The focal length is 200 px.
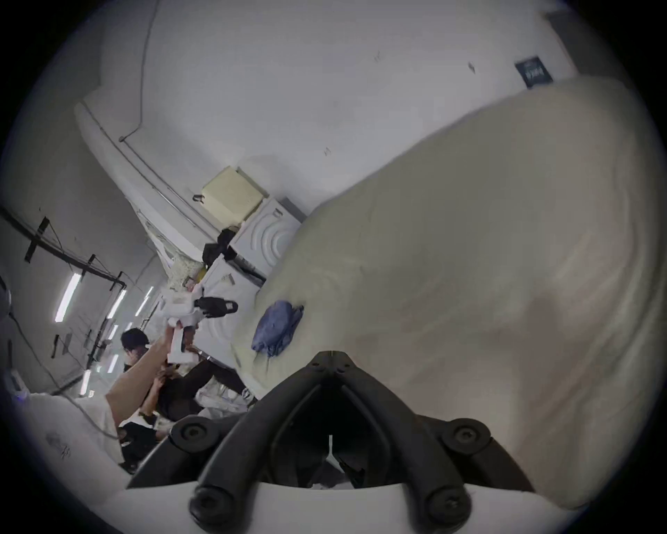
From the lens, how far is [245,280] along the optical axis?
1235mm

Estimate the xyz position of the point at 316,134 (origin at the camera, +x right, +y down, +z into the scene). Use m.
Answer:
(-0.106, -0.824, 1.046)

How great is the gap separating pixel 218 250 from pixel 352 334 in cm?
124.8

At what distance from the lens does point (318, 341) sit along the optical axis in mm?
407

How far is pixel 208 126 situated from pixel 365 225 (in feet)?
5.652

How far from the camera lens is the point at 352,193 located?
1010mm

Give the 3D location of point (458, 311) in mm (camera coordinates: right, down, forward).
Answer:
(165, 59, 225)

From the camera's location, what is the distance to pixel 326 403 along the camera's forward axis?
0.260 ft

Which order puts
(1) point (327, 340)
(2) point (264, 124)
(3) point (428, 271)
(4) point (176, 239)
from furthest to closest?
(4) point (176, 239), (2) point (264, 124), (1) point (327, 340), (3) point (428, 271)

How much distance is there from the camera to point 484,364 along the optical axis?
0.158 meters

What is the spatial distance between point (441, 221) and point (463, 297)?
0.178m

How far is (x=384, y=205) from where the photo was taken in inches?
23.32

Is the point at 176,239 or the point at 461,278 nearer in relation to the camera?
the point at 461,278

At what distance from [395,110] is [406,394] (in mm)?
1123

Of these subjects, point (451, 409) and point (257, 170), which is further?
point (257, 170)

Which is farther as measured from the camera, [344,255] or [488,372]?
[344,255]

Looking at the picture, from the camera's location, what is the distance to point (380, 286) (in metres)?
0.372

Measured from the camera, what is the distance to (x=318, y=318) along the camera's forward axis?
0.466 m

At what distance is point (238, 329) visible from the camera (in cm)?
100.4

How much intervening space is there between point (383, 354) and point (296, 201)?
1.551 metres

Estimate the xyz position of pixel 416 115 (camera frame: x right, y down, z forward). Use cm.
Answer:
(41.1, -75.3, 73.6)

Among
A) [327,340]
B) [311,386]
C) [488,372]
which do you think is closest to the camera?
[311,386]

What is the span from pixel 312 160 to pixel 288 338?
117.0 centimetres
